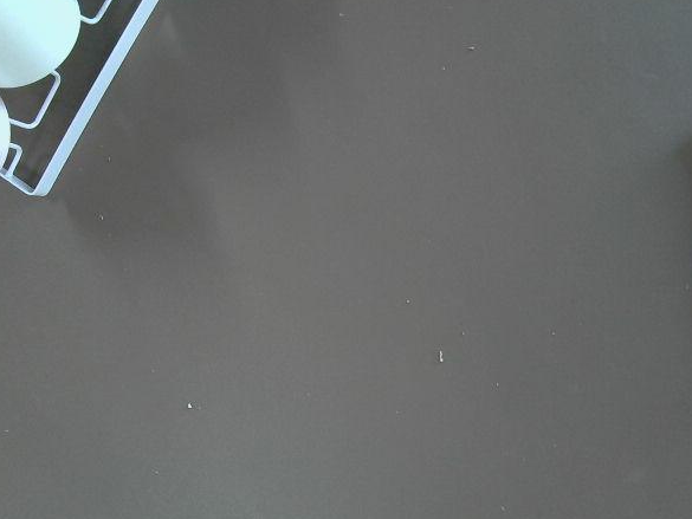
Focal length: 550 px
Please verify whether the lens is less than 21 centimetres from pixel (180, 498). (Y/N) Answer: N.
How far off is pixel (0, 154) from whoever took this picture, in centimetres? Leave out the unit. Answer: 31.2
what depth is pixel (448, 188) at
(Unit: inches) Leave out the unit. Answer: 14.6
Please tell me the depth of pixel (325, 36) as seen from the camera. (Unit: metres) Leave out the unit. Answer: 0.376
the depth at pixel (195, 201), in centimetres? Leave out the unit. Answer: 39.3
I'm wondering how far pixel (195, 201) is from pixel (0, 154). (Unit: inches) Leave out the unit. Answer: 4.8
